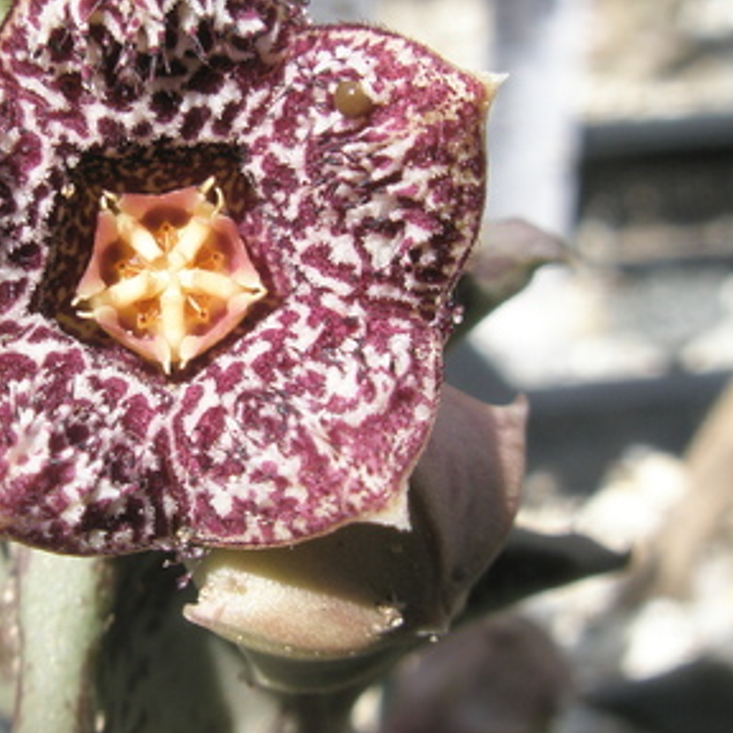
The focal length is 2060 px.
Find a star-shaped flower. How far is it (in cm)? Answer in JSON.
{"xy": [164, 248], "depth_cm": 8.9}
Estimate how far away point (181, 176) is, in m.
0.090
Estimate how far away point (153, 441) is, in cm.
8.5
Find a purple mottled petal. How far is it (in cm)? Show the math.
Location: (141, 3)
Endpoints: (11, 11), (291, 6)
Apparent size = √((291 - 11)² + (11 - 6)²) = 280 px
Actual size ≈ 1.1 cm
Distance = focal length × actual size / apparent size = 2060 × 1.1 / 280 = 8.1 cm
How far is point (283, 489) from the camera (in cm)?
8.3
